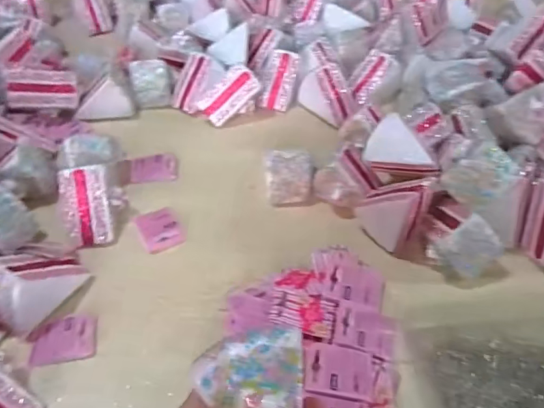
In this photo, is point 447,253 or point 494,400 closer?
point 494,400

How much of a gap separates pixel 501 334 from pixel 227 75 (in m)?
0.468

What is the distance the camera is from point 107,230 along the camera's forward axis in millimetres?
511

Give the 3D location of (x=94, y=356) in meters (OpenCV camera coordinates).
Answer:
(-0.161, 0.139, 0.423)

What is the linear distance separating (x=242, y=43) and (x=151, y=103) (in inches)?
6.98

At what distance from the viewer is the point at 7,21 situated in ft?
2.476

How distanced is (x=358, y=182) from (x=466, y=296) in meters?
0.171

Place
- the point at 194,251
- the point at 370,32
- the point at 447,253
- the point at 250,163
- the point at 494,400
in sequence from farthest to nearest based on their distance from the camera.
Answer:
1. the point at 370,32
2. the point at 250,163
3. the point at 194,251
4. the point at 447,253
5. the point at 494,400

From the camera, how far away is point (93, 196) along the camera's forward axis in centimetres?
50.2

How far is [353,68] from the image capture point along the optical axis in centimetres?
75.5

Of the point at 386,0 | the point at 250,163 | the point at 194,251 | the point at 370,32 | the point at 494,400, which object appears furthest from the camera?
the point at 386,0

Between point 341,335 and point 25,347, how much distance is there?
0.286 m

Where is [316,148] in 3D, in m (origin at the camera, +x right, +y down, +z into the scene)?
(0.063, -0.077, 0.659)

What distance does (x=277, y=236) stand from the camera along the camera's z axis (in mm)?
548

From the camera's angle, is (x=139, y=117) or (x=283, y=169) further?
(x=139, y=117)

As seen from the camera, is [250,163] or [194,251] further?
[250,163]

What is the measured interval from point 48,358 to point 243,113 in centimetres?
40.9

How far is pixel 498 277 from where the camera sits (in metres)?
0.522

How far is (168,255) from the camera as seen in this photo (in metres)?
0.509

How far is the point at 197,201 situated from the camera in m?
0.573

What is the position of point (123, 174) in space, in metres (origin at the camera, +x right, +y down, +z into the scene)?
(-0.183, -0.036, 0.576)

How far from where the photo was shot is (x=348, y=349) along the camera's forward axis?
0.431 metres

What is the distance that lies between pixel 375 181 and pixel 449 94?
0.175 m
